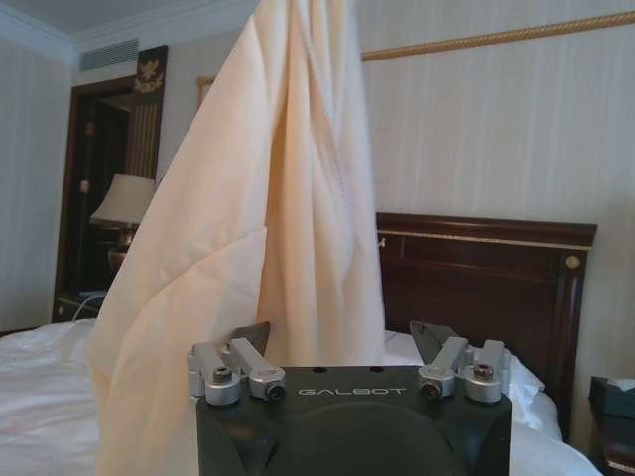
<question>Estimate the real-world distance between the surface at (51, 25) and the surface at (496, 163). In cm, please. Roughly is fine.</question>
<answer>Roughly 340 cm</answer>
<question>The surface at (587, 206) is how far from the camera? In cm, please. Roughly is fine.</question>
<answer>Roughly 149 cm</answer>
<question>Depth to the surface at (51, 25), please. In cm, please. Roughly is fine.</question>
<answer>Roughly 300 cm</answer>
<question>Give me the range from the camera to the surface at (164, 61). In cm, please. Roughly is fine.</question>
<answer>Roughly 265 cm</answer>
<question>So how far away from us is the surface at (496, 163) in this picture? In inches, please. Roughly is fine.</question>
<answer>Roughly 65 in</answer>
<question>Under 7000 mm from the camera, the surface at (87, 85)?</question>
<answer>Yes</answer>
